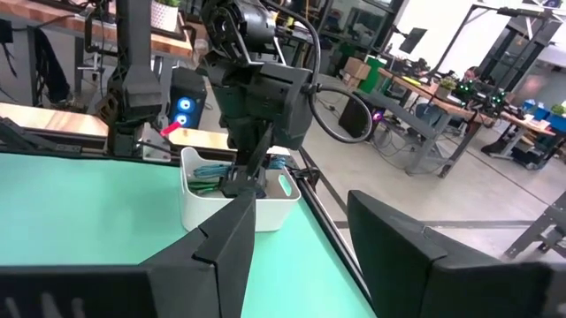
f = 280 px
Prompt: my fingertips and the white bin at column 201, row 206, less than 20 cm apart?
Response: No

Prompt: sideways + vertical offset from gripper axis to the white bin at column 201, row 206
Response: Left: 12.8 cm / down: 15.9 cm

